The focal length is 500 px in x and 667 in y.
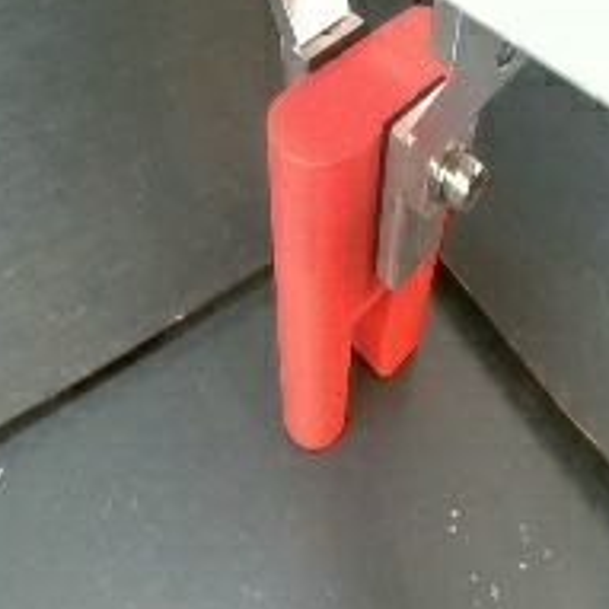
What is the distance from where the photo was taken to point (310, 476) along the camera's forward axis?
0.18 meters

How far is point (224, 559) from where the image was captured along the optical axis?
16.8 centimetres

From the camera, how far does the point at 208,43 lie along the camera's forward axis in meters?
0.21

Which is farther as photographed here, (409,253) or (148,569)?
(148,569)

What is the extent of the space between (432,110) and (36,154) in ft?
0.48

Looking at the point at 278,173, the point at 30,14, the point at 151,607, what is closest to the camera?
the point at 278,173

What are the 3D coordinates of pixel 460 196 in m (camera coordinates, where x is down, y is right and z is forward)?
(-0.019, 0.037, 0.117)

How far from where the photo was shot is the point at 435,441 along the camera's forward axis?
186 millimetres

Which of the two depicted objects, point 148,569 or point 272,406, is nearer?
point 148,569

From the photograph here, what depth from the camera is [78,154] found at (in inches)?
7.55

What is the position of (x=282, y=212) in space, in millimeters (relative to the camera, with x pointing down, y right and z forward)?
(-18, -6, 131)

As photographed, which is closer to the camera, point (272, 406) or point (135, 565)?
point (135, 565)

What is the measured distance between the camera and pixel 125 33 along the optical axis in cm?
19.6

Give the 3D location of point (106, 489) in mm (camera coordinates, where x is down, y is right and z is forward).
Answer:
(50, -71, 182)

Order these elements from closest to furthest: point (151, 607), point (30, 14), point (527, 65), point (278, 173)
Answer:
point (278, 173), point (151, 607), point (30, 14), point (527, 65)

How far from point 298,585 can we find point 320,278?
0.257ft

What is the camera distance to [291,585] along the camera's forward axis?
16.2cm

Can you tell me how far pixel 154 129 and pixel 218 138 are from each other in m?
0.03

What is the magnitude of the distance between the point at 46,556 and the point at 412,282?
0.473ft

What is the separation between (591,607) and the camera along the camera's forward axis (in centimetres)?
15.4

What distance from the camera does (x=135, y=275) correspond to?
7.94 inches

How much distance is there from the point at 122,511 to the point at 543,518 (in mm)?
148

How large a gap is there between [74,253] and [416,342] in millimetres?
136
